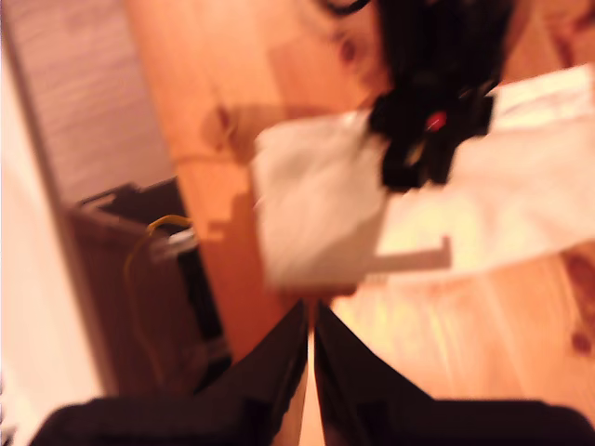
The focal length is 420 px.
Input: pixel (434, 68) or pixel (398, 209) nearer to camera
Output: pixel (434, 68)
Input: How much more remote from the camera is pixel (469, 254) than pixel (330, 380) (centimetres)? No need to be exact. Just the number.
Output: 19
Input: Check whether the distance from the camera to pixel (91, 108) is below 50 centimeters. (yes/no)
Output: no
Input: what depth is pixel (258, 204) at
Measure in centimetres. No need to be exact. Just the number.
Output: 30
